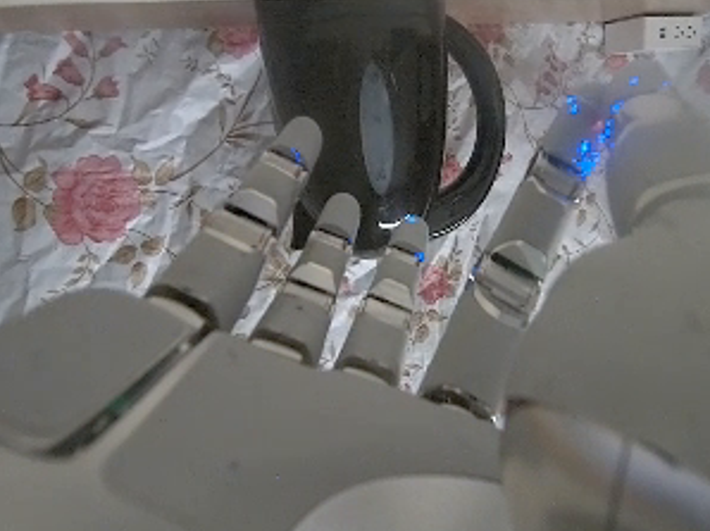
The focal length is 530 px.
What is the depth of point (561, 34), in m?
0.774
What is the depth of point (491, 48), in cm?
71.1
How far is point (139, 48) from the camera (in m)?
0.527
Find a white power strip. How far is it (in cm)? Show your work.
Position in the image: (642, 34)
Edge pixels: (605, 37), (702, 30)
Span in pixels = √((702 - 605)² + (37 - 30)²) = 97 px
Physical span ≈ 15.2 cm
Distance = focal length × physical span / span in pixels = 530 × 15.2 / 97 = 83.1 cm
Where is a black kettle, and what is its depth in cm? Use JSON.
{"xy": [356, 48], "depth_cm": 39.6}
